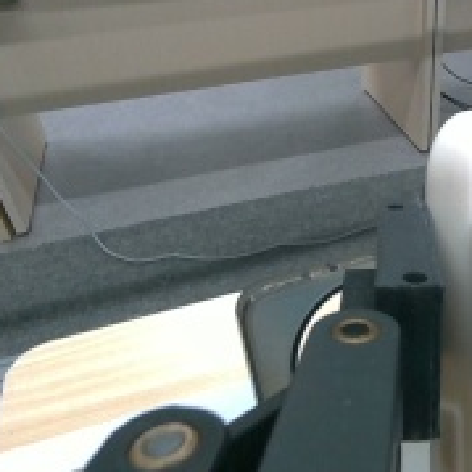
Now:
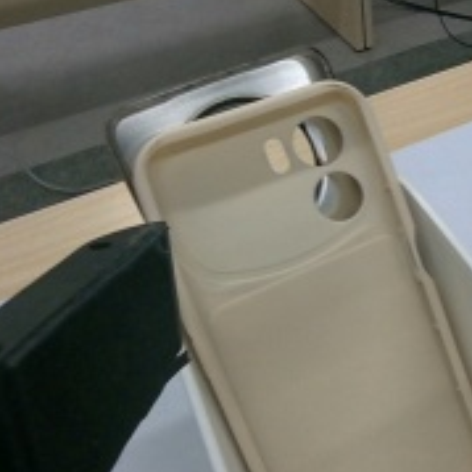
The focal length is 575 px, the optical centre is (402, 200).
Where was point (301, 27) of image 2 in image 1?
[369, 122]
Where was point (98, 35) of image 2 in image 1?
[179, 112]
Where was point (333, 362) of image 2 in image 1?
out of view
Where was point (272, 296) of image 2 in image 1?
out of view
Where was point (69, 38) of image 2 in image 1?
[153, 112]
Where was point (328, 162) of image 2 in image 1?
hidden
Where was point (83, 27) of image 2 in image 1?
[166, 103]
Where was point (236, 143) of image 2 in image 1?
hidden
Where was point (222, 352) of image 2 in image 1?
out of view
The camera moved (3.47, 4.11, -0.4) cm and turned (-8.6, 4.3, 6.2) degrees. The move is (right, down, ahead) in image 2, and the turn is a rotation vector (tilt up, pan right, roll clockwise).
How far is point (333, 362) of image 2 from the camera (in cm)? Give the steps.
Same point in image 1: out of view, so can't triangulate
Estimated depth ≈ 20.2 cm
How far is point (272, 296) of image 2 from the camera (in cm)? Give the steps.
Same point in image 1: out of view, so can't triangulate
Estimated depth ≈ 19.7 cm
